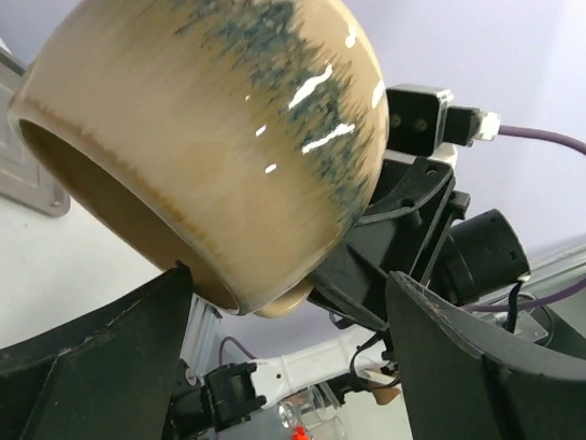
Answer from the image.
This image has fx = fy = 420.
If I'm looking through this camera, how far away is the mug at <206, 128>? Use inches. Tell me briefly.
Looks like 3.4 inches.
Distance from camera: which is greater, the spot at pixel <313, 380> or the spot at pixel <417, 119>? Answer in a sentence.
The spot at pixel <313, 380> is the farther one.
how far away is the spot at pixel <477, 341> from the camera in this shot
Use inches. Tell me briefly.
Approximately 3.2 inches.
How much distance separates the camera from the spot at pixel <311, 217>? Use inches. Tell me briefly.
Around 4.0 inches.
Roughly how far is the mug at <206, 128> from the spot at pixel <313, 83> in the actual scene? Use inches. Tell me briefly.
Approximately 1.0 inches.
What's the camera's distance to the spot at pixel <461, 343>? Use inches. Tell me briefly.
Roughly 3.2 inches from the viewpoint.
